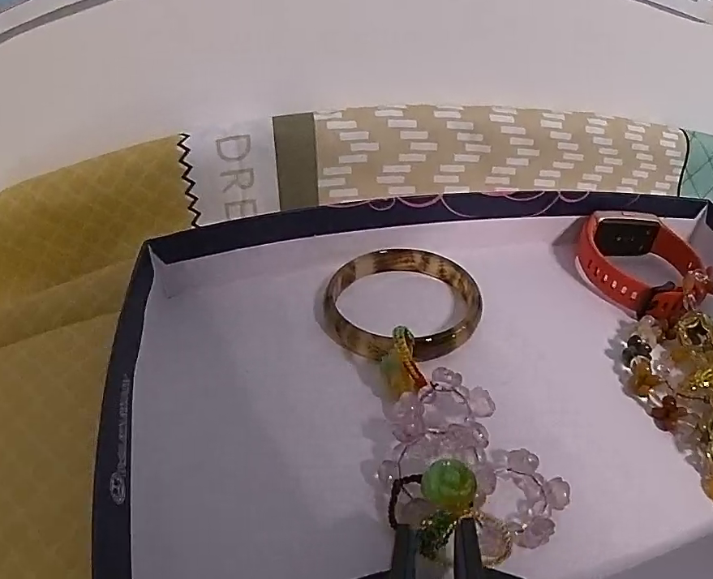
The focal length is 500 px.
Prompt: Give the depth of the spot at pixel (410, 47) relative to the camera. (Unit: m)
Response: 0.271 metres

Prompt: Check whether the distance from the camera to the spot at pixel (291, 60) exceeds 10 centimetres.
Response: yes

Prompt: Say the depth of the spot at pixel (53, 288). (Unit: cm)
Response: 24.0 centimetres

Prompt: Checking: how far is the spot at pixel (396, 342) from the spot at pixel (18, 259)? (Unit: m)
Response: 0.240 metres

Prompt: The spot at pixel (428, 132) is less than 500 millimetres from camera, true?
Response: yes

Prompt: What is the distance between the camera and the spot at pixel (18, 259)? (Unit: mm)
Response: 252 millimetres

